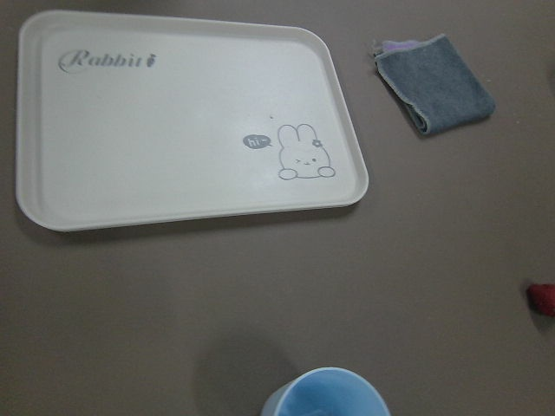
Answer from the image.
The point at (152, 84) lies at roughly 39.2 cm from the camera.
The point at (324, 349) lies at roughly 33.5 cm from the camera.
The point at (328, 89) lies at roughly 44.9 cm from the camera.
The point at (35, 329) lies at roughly 28.7 cm from the camera.
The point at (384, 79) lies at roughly 47.3 cm from the camera.
